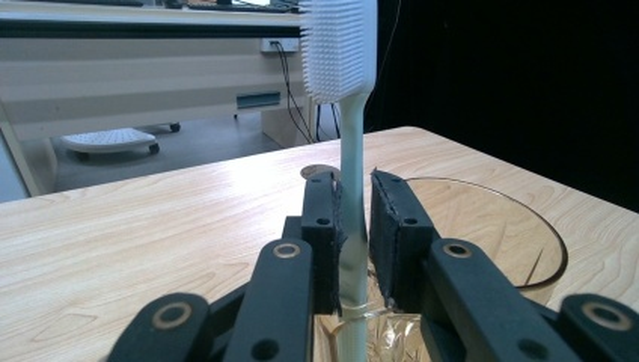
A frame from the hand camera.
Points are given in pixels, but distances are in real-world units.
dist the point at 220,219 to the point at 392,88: 54.4 inches
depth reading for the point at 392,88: 60.1 inches
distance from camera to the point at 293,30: 45.5 inches
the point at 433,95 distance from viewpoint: 56.5 inches
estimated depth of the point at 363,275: 3.7 inches
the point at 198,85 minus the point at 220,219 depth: 41.1 inches
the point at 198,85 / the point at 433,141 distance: 44.2 inches
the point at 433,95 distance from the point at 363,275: 58.5 inches
